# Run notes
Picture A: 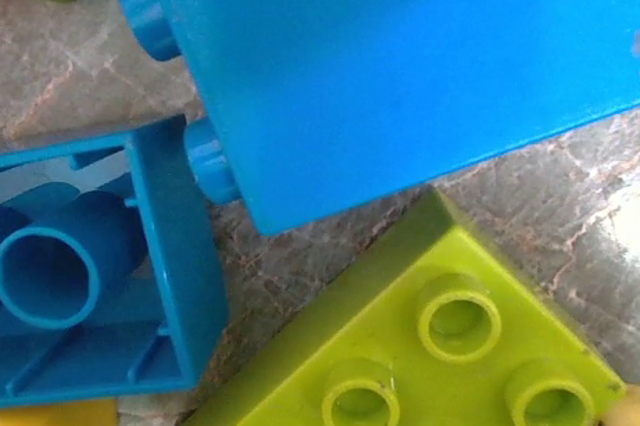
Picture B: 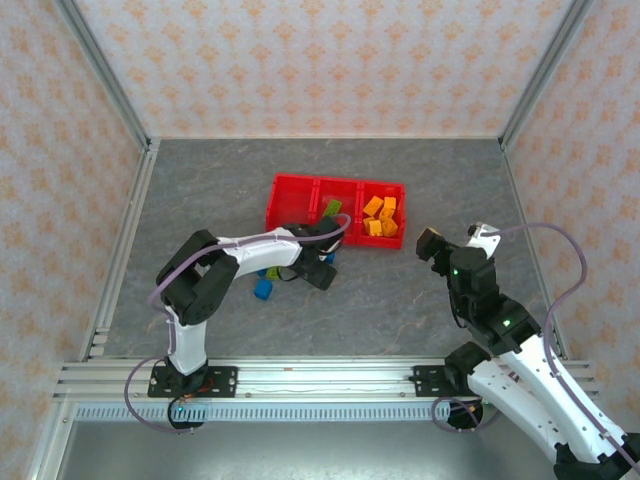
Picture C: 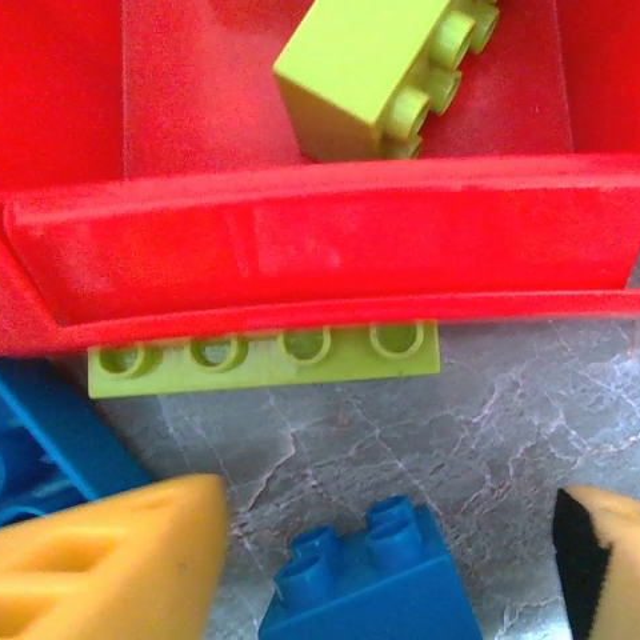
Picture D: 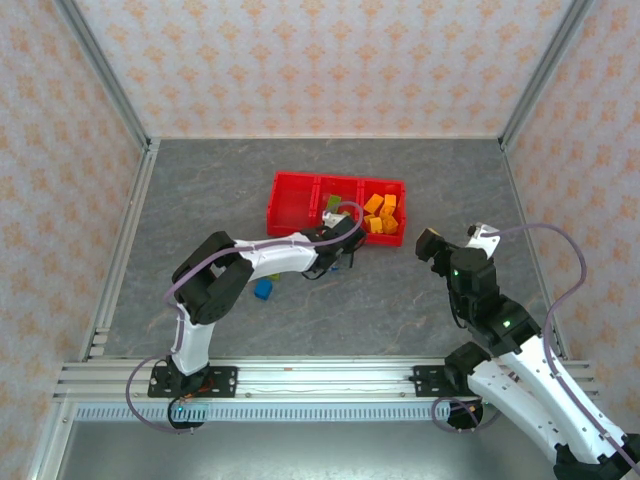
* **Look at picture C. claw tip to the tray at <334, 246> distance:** 2 inches
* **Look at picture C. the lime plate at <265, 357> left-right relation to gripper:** left
